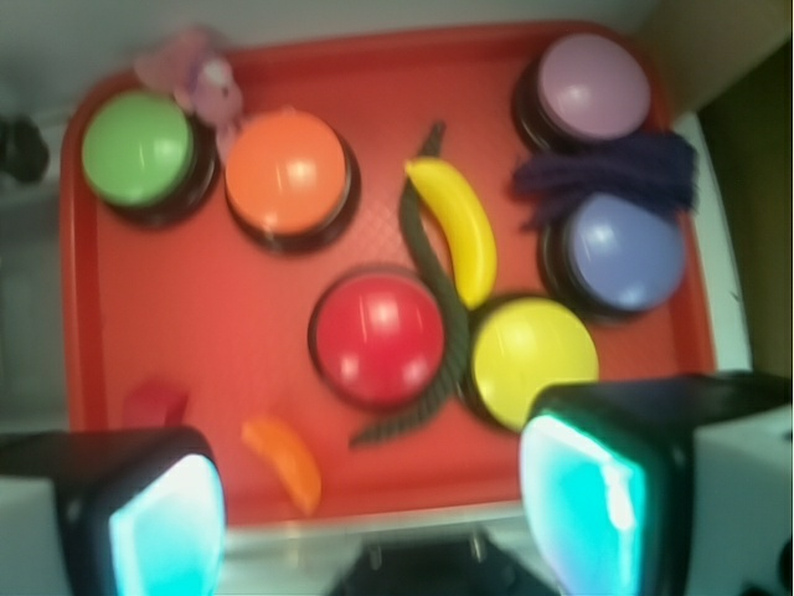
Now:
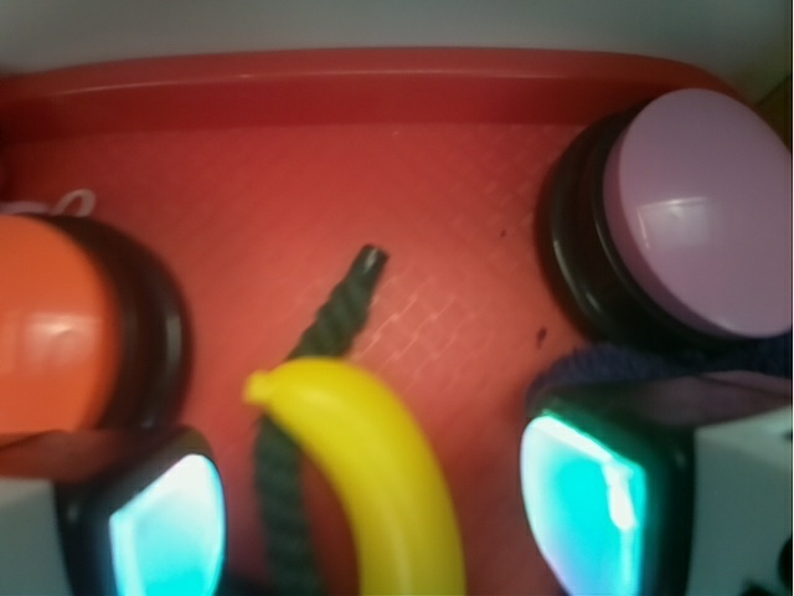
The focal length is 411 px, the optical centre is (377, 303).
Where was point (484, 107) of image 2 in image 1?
[482, 53]
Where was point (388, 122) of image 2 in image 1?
[436, 64]
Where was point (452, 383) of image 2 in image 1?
[479, 179]
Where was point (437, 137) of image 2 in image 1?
[460, 70]
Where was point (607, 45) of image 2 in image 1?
[539, 18]
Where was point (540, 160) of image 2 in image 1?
[510, 78]
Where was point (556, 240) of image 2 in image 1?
[521, 114]
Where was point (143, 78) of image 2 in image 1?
[318, 50]
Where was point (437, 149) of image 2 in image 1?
[461, 76]
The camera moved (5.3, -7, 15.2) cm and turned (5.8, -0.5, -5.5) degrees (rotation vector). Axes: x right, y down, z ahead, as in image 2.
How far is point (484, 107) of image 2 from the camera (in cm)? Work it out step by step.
Same point in image 1: (482, 53)
Lens distortion: too large to triangulate
Depth by eye ≈ 13.2 cm
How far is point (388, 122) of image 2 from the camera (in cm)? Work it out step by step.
Same point in image 1: (436, 64)
Lens distortion: small
Corrected for the turn = (436, 64) rotated by (-5.8, 0.5, 5.5) degrees = (456, 123)
Shift in x = 456 − 388 = 68 px
Pixels from centre = 456 − 377 = 79 px
Depth = (focal length × move right − pixels from centre × move ahead) ÷ shift = (411 × 5.3 − 79 × 15.2) ÷ 68 = (2178.3 − 1200.8) ÷ 68 = 977.5 ÷ 68 = 14.4 cm
